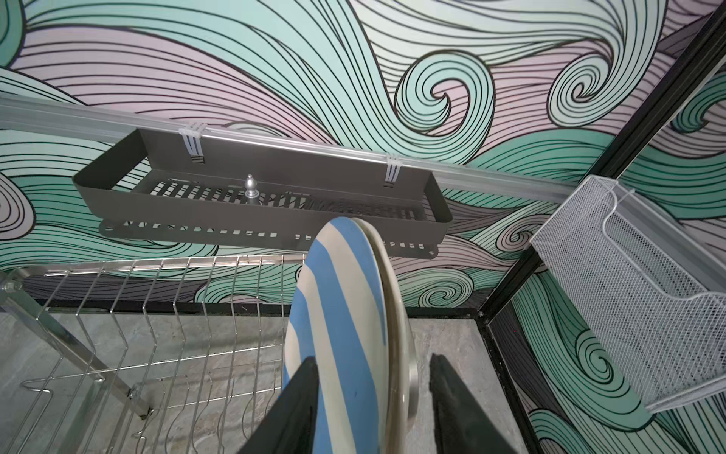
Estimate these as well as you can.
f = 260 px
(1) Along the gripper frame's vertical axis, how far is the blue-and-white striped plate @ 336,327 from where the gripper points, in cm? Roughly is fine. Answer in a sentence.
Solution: Move 5 centimeters down.
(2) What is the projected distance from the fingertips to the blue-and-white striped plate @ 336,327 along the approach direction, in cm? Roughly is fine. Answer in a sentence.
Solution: That'd be 6 centimeters.
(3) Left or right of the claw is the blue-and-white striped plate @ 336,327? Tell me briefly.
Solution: Going by the photo, left.
